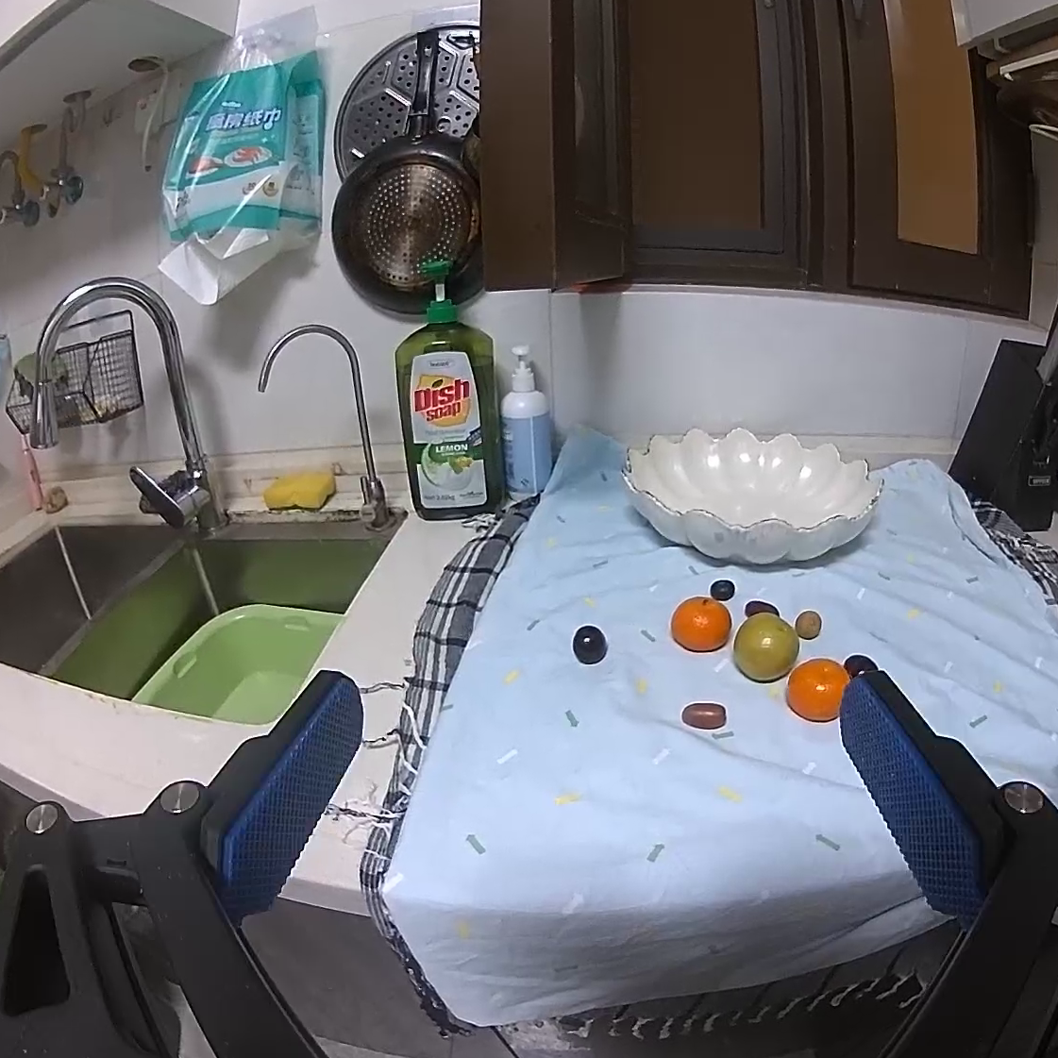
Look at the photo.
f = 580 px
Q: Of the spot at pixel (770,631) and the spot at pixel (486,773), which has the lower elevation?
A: spot at pixel (486,773)
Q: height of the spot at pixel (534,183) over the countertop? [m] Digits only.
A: 0.343
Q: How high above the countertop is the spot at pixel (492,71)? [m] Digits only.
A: 0.442
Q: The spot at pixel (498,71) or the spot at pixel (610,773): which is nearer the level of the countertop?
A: spot at pixel (610,773)
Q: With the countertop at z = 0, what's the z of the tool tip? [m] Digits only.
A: 0.192
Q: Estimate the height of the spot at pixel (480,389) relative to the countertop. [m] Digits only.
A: 0.149
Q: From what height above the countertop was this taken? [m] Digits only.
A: 0.277
